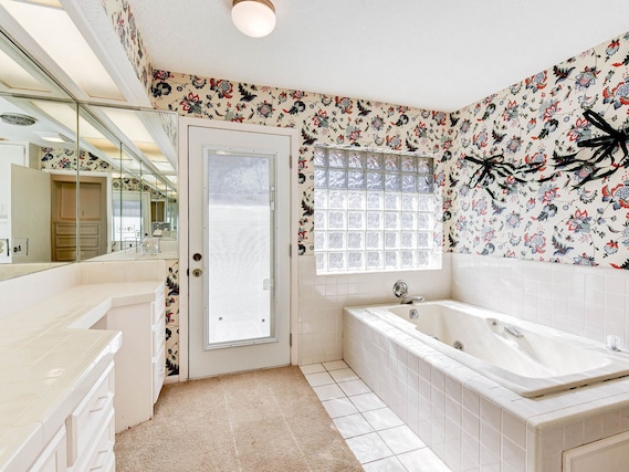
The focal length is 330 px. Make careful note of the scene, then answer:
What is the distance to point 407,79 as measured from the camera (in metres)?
2.49

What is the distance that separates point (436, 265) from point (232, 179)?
2.13 metres

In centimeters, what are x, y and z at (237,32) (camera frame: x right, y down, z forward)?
(-45, -120, 194)

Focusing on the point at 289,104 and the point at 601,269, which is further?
the point at 289,104

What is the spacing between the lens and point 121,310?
191 cm

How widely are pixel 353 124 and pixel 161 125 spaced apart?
1552mm

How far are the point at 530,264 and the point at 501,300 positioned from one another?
407 mm

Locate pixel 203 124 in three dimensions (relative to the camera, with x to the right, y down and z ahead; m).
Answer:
(-0.84, -0.85, 2.52)

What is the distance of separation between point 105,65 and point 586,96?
112 inches

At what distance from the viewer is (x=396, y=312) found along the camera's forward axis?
2.80 meters

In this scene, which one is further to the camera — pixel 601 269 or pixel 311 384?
pixel 311 384

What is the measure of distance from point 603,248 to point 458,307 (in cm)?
116

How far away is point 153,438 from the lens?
1.88m

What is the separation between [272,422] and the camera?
201 centimetres

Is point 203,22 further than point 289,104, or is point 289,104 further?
point 289,104

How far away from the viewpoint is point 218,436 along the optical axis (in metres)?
1.90

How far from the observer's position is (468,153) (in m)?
3.01

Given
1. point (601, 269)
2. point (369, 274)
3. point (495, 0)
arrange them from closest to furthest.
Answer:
1. point (495, 0)
2. point (601, 269)
3. point (369, 274)

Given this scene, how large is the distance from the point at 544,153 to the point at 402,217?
1266 millimetres

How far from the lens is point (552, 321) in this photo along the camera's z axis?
7.47 ft

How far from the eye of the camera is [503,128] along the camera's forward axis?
2.64m

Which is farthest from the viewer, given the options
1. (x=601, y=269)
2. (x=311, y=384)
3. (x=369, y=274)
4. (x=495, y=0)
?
(x=369, y=274)

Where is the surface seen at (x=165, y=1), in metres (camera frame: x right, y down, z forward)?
(-0.75, -1.19, 1.67)
